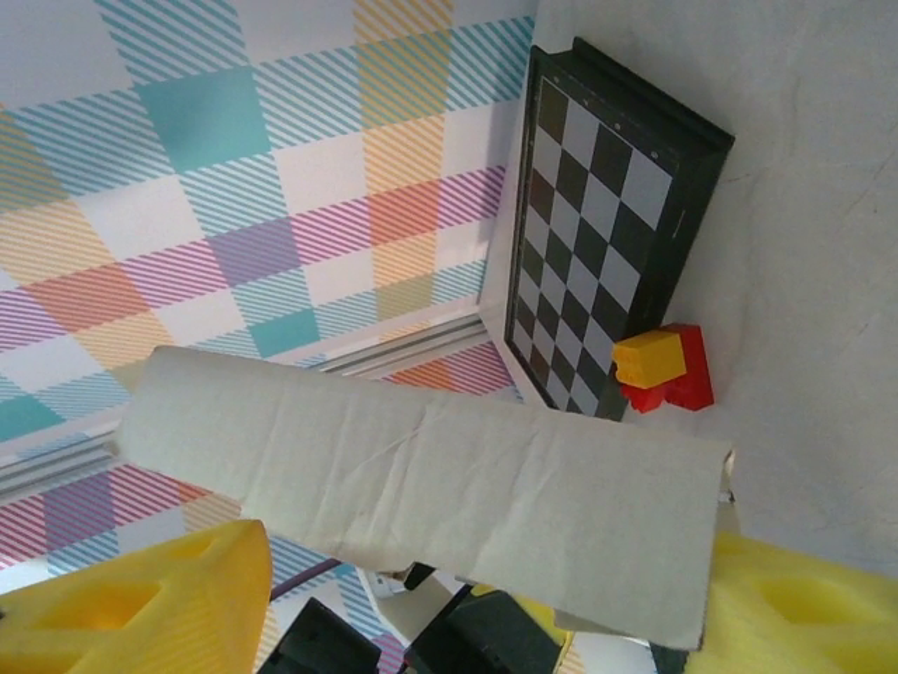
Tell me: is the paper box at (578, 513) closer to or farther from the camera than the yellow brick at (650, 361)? closer
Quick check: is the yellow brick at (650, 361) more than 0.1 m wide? no
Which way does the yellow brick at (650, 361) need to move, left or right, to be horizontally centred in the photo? left
